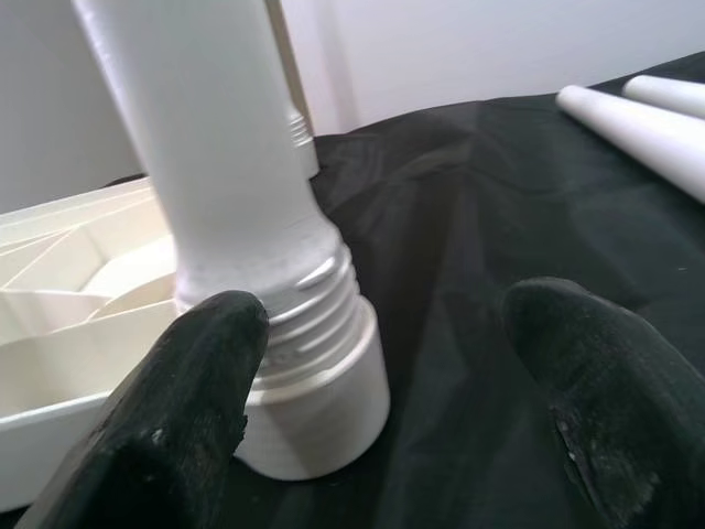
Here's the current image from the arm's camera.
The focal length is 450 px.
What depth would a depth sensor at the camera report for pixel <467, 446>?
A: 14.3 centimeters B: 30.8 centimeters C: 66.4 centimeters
A
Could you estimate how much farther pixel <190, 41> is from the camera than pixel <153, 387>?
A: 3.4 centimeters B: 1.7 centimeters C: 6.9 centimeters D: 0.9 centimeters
A
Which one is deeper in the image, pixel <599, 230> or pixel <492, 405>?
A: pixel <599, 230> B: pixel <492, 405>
A
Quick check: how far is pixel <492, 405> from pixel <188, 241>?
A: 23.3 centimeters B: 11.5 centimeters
B
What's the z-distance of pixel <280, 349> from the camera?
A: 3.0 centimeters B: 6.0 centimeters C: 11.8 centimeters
C
